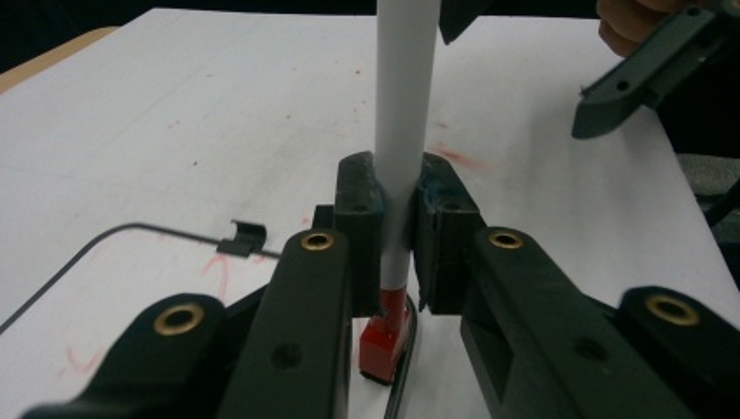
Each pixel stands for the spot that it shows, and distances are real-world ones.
The segment joining point (x=61, y=238) and point (x=189, y=344) has a length of 19.2 cm.
Measured from the camera, point (x=61, y=238) is 19.4 cm away.
From the lens, point (x=248, y=142) is about 24.4 cm away.
